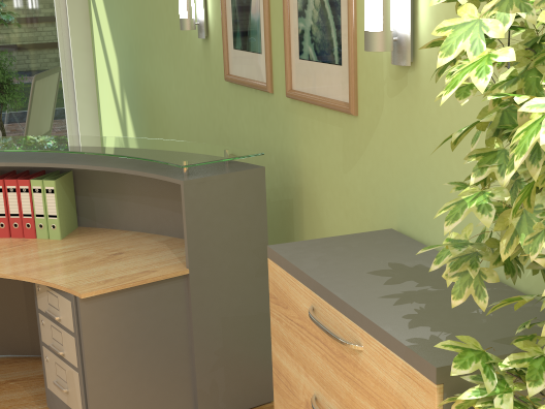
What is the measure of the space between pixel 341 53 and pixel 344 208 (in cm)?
60

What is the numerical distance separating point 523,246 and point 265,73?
279 centimetres

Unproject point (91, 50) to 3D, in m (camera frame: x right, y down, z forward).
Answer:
(-1.77, -1.50, 8.97)

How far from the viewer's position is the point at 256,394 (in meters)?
4.03

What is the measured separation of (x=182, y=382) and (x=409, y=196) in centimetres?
135

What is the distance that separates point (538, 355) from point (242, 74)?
3100mm

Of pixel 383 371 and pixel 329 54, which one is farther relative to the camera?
pixel 329 54

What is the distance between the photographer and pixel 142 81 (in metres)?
6.91

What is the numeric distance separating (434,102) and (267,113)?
1.56m

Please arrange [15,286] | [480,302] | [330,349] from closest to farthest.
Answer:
[480,302]
[330,349]
[15,286]

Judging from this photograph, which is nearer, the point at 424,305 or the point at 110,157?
the point at 424,305

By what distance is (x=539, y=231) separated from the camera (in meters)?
1.55

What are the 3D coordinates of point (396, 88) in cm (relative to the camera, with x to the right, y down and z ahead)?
(42, -39, 309)

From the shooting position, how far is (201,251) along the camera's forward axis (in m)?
3.74

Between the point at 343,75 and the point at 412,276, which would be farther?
the point at 343,75

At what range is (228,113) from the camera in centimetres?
493

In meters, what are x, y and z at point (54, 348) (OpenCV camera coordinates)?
(-0.90, 0.59, 3.74)

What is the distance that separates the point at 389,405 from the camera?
2273mm

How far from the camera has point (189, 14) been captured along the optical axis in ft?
16.6

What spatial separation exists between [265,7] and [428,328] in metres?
2.27

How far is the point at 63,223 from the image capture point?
4.28m

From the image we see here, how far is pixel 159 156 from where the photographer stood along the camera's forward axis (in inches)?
152

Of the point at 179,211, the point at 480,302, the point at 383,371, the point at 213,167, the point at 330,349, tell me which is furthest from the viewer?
the point at 179,211
